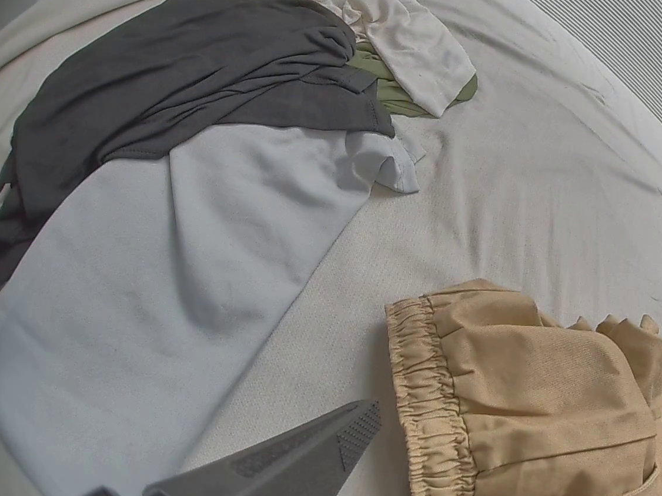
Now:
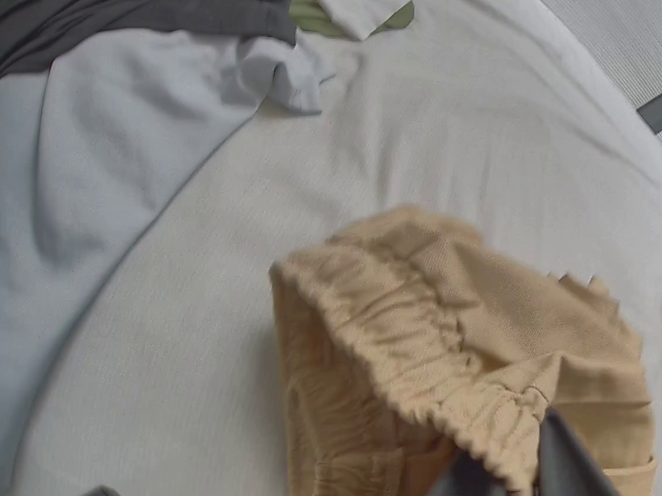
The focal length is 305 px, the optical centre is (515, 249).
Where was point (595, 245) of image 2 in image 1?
[644, 284]
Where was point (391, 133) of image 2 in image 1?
[475, 204]
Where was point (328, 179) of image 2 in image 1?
[433, 250]
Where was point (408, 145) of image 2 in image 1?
[489, 214]
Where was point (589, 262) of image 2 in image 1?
[640, 302]
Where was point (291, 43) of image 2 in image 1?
[391, 135]
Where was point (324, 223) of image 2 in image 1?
[435, 287]
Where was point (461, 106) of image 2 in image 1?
[526, 170]
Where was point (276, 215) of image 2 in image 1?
[398, 284]
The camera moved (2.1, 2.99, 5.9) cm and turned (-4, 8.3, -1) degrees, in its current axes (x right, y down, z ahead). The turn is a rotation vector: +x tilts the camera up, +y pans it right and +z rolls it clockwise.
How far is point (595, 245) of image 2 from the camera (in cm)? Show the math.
Match in image 1: (644, 284)
Lens distortion: too large to triangulate
Depth by eye ~ 40.7 cm
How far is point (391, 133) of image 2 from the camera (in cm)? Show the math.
Match in image 1: (475, 204)
Lens distortion: too large to triangulate
Depth by eye ~ 23.6 cm
